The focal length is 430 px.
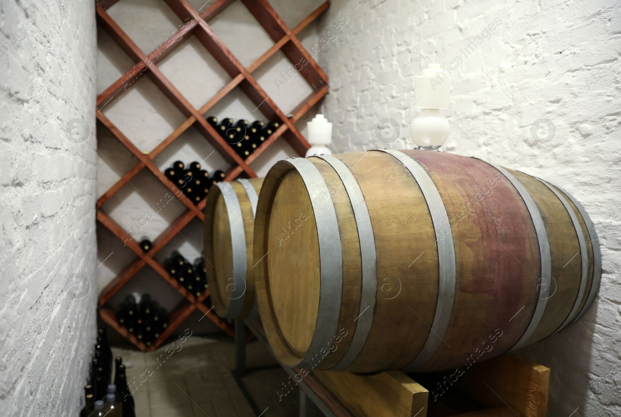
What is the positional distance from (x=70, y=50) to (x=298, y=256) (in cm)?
143

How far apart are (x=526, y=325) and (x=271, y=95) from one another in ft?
9.32

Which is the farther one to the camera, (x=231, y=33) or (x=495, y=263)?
(x=231, y=33)

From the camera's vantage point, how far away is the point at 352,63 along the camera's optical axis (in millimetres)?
3277

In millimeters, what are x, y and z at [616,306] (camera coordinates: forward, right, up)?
(1430, 1005, -321)

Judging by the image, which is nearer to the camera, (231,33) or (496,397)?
(496,397)

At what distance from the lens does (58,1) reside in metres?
1.62

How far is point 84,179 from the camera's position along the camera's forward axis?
2389 mm

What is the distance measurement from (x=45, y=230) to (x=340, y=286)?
0.99m

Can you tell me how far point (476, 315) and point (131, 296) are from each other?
2837 mm

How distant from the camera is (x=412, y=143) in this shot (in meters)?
2.57

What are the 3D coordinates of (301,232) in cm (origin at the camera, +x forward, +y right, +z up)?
(129, -3, -7)

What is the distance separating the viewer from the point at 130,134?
3240mm

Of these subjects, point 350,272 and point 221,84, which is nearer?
point 350,272

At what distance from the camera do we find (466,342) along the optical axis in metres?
1.20

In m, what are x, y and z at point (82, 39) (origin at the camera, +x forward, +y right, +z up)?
(2.25, -1.18, 0.88)

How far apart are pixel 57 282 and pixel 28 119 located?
650 millimetres

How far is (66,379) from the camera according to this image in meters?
1.64

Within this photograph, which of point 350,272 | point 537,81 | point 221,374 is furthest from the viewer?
point 221,374

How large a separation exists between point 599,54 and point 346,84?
2.05 m

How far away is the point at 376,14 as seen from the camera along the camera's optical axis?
2951mm

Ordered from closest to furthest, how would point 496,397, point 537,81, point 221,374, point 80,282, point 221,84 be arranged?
point 496,397 < point 537,81 < point 80,282 < point 221,374 < point 221,84

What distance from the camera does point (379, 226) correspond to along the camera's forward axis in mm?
1127
